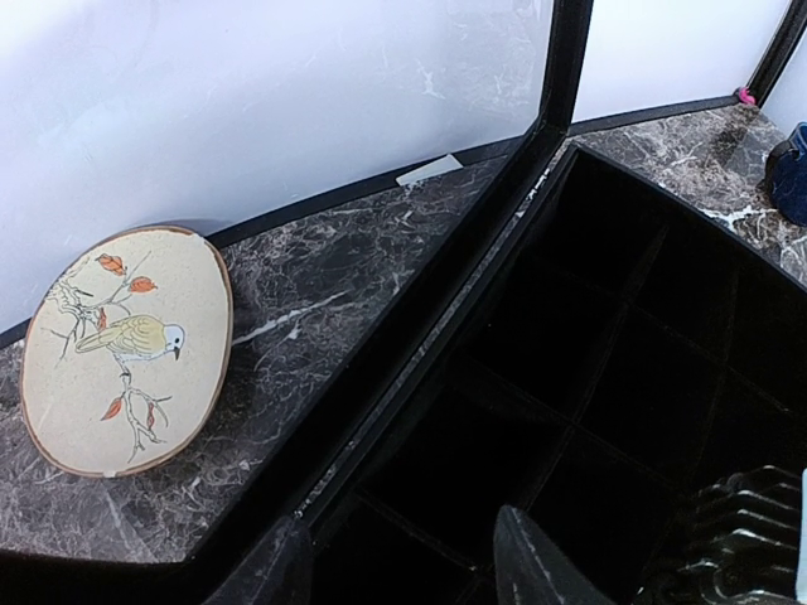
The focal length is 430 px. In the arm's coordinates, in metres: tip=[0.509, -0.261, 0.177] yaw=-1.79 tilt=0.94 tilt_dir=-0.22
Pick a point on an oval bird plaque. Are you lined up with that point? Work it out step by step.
Oval bird plaque: pixel (127, 340)
Where the gripper would land if lowered straight down: (404, 532)
Offset right in the image ~ -0.202 m
Offset up in the image ~ 0.119 m
Image right, in the arm's axes = (cos(yaw), sin(yaw)) = (cos(-1.79), sin(-1.79)) = (-0.217, -0.976)
Image up, in the arm's axes = (-sin(yaw), cos(yaw)) = (0.976, -0.217)
Move = offset right * image right + offset up * image up = -0.202 * (-0.217, -0.976) + 0.119 * (0.976, -0.217) = (0.160, 0.171) m
New position = tip + move = (0.509, -0.261) + (0.160, 0.171) = (0.669, -0.090) m
Distance to move = sqrt(0.160**2 + 0.171**2) = 0.234 m
Lined up (within 0.02 m)? 0.234 >= 0.02, so no
